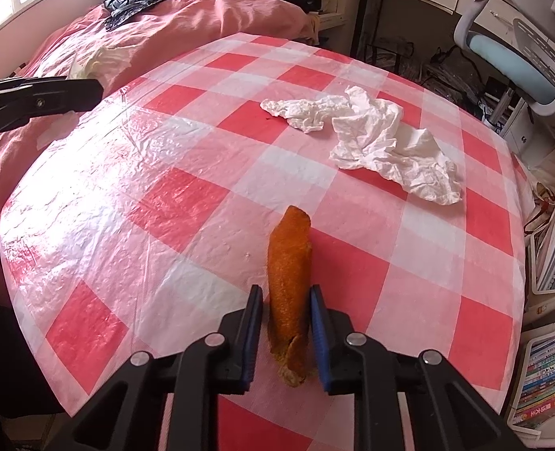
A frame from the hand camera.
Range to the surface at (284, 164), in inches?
About 7.0 in.
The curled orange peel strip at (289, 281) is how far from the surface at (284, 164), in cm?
9.7 cm or so.
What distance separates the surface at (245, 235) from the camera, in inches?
About 5.7 in.
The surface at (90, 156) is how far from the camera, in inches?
Roughly 7.3 in from the viewpoint.
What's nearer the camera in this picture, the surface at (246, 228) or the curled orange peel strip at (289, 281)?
Pretty sure it's the curled orange peel strip at (289, 281).
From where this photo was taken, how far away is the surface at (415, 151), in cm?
Around 17.9 cm.
